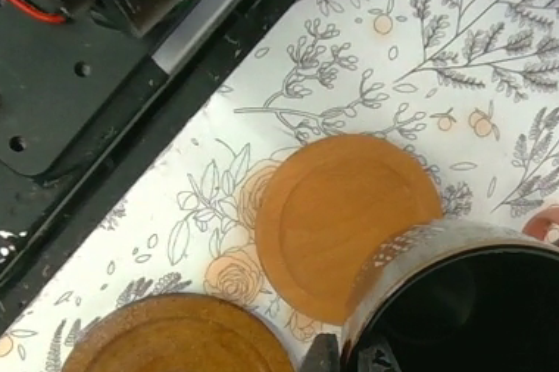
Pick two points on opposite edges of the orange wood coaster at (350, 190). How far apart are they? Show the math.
Physical span ≈ 8.8 cm
Edge pixels: (272, 286), (398, 148)
Span in pixels = √((398 − 272)² + (286 − 148)²) = 187 px
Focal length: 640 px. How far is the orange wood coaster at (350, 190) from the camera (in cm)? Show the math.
Distance = focal length × physical span / span in pixels = 640 × 8.8 / 187 = 30.1 cm
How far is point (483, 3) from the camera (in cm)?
30.7
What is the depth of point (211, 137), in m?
0.28
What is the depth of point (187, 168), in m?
0.28
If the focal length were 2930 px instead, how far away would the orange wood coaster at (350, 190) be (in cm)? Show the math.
Distance = focal length × physical span / span in pixels = 2930 × 8.8 / 187 = 137.9 cm
